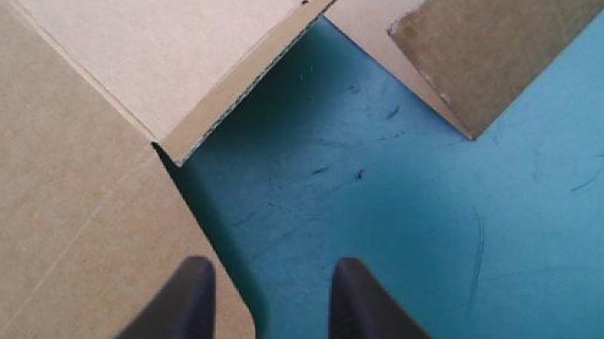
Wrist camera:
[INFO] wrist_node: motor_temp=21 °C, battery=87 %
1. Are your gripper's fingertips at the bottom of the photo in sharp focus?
No, the dark fingertips at the bottom look blurry.
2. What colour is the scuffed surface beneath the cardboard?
The scuffed surface is blue with a teal tint.
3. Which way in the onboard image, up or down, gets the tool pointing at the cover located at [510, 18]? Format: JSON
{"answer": "up"}
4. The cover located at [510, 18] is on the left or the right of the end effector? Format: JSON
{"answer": "right"}
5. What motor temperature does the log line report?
21 °C
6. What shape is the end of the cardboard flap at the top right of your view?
Squared-off, with angular corners
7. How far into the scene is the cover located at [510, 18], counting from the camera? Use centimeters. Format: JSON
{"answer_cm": 22.6}
